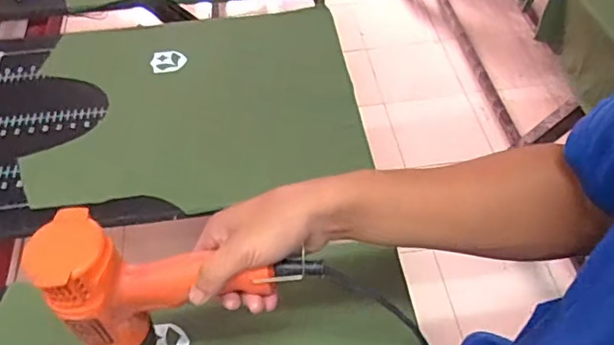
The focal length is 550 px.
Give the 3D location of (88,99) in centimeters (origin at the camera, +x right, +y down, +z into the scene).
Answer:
(-33.1, -11.1, 83.0)

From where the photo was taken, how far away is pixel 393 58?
77.47 inches

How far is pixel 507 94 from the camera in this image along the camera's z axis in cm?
192.0

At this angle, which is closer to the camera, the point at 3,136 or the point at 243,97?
the point at 3,136

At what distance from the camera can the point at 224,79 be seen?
0.892 meters

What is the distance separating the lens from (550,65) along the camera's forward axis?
197.5cm

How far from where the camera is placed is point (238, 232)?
16.24 inches

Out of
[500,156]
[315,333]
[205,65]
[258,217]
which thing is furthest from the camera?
[205,65]

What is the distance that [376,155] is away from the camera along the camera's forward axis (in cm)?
202.4

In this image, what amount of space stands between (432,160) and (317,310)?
1.502 m

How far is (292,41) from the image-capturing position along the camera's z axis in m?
0.921

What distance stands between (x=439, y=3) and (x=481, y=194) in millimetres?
1847

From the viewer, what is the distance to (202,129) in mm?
884

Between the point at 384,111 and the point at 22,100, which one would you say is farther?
the point at 384,111

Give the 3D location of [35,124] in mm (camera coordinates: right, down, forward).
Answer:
(-395, -71, 794)

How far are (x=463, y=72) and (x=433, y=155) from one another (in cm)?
31.3

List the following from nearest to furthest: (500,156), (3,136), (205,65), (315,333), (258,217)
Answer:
(258,217) → (500,156) → (315,333) → (3,136) → (205,65)

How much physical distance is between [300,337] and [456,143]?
5.058ft

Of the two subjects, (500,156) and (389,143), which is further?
(389,143)

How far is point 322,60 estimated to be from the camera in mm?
909

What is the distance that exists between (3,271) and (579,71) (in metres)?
0.978

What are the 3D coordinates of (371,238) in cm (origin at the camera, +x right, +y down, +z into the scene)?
(5.2, 5.3, 44.5)

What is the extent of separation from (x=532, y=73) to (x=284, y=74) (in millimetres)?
1365
